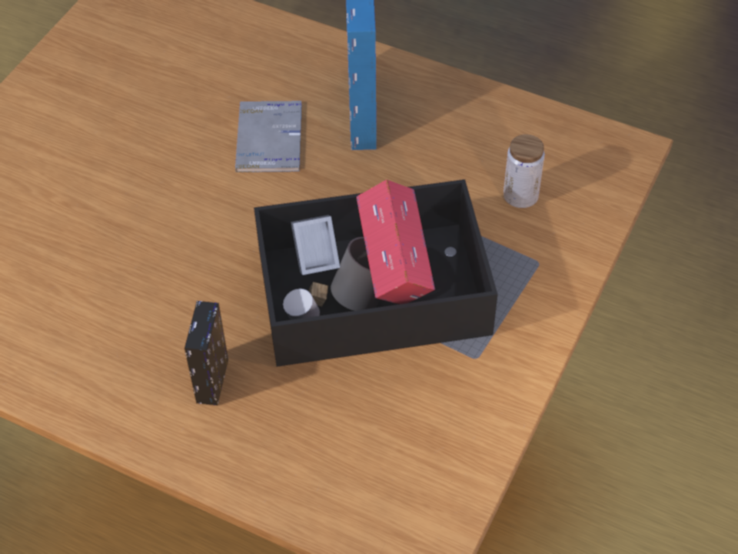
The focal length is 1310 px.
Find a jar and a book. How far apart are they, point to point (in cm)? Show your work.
Jar: pixel (523, 171), depth ≈ 235.9 cm
Book: pixel (268, 136), depth ≈ 255.0 cm
Offset in the image plane ≈ 48.3 cm
Depth offset = 255.0 - 235.9 = 19.1 cm
Distance = √(offset in the image plane² + depth offset²) = √(48.3² + 19.1²) = 51.9 cm
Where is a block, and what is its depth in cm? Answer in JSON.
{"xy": [318, 293], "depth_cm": 227.9}
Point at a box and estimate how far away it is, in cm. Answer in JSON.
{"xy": [207, 352], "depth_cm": 206.5}
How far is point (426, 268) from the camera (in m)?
2.180
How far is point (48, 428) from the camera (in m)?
2.169
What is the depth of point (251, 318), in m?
2.300
